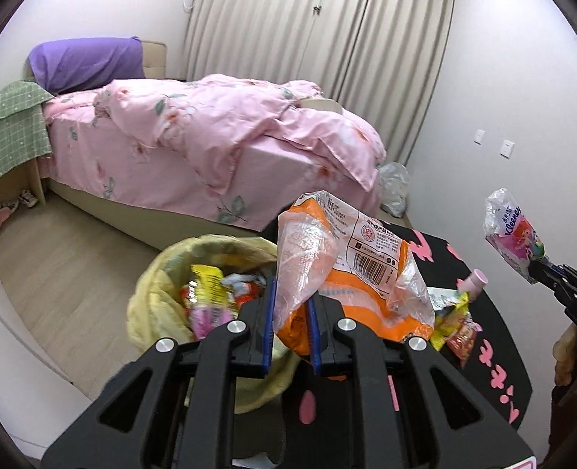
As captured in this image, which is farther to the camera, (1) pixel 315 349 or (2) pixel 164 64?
(2) pixel 164 64

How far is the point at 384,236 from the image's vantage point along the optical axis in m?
0.19

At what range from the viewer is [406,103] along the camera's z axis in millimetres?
1787

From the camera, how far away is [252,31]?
163.9 cm

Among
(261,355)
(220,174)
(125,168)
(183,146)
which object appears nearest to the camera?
(261,355)

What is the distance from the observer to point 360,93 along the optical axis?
72.73 inches

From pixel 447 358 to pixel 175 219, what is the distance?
2.814 feet

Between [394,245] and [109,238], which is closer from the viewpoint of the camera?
[394,245]

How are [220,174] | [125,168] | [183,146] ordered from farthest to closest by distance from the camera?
[125,168]
[220,174]
[183,146]

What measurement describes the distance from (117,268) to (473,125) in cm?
211.5

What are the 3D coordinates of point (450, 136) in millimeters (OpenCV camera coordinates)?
(1223, -726, 1304)

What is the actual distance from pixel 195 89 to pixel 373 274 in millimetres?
682

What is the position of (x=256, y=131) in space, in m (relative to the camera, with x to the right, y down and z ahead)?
(-0.086, -0.277, 0.574)

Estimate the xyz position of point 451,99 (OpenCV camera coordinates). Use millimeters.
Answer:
(1341, -1094, 1290)

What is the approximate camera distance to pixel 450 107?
51.56 inches

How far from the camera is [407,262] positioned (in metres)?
0.18

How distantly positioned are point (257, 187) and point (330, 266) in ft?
1.78

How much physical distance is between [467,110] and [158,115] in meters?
1.79

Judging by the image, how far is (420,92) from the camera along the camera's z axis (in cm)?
168.2

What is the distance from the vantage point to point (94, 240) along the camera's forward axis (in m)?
0.82

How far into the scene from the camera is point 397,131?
1966 mm

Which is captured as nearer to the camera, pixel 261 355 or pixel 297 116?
pixel 261 355

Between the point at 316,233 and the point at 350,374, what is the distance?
7.5cm
